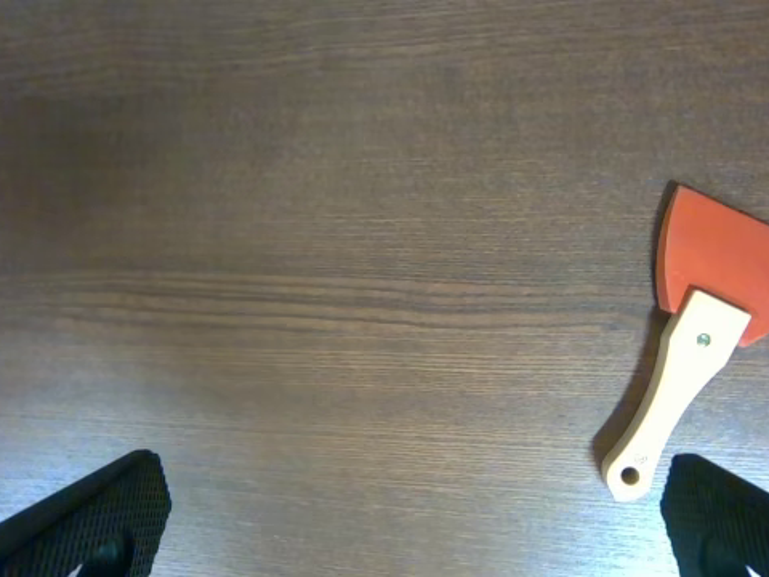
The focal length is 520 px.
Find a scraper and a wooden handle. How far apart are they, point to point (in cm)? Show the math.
Scraper: at (740, 273), depth ≈ 29.7 cm
Wooden handle: at (705, 329), depth ≈ 29.4 cm
Offset in the image plane ≈ 3.9 cm
Depth offset = 29.7 − 29.4 = 0.3 cm
Total distance = √(offset in the image plane² + depth offset²) = √(3.9² + 0.3²) = 3.9 cm
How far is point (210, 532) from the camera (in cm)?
35.3
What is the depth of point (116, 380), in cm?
36.5
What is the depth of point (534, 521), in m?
0.322
